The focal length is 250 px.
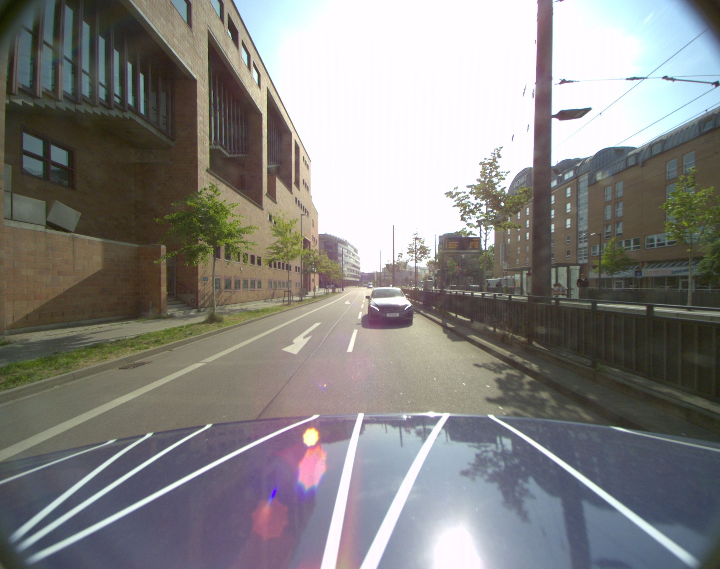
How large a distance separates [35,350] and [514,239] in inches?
2868

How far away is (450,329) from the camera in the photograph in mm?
8284

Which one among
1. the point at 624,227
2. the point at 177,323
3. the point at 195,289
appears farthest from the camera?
the point at 624,227

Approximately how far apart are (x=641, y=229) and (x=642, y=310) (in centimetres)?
3241

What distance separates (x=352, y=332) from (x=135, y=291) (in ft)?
33.4

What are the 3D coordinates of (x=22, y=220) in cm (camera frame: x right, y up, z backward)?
(-1031, 203, -770)

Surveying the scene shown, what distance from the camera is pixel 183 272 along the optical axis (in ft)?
45.9

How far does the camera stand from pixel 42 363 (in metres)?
5.53

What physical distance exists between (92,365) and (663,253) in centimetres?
4893

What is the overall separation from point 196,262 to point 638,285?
4233 cm

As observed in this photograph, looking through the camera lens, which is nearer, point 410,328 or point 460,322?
point 460,322

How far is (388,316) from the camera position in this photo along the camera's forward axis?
10.6 meters

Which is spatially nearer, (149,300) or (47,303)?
(47,303)

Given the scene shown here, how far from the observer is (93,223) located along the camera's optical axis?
39.4 ft

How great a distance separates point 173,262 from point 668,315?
23.0m

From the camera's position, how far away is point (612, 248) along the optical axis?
120 ft

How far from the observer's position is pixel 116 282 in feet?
34.5

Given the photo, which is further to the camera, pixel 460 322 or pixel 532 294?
pixel 460 322

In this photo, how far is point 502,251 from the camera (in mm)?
65766

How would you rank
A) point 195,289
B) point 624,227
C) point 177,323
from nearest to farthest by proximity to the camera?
1. point 177,323
2. point 195,289
3. point 624,227

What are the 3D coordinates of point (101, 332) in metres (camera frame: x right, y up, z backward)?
(-9.04, -1.58, -8.79)

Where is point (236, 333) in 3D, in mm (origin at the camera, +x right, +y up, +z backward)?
(-4833, -1778, -9802)

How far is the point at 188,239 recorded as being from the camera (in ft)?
31.0
